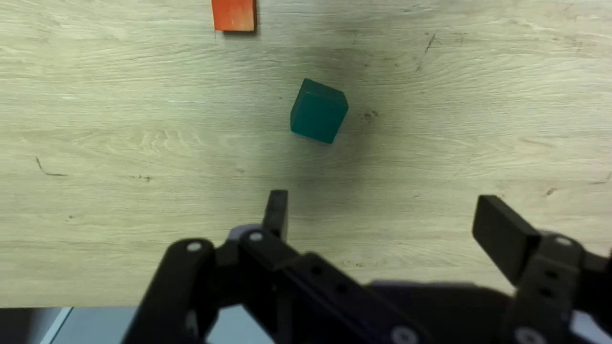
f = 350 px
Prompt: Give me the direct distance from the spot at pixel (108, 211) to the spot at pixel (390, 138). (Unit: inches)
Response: 15.8 in

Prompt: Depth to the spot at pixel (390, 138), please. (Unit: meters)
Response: 0.455 m

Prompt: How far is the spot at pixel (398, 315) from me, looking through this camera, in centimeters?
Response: 7.4 cm

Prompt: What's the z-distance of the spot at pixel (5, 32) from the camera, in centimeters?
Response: 36.7 cm

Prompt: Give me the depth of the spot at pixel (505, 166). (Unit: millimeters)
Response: 486 mm

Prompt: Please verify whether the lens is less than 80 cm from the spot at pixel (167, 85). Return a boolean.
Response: True

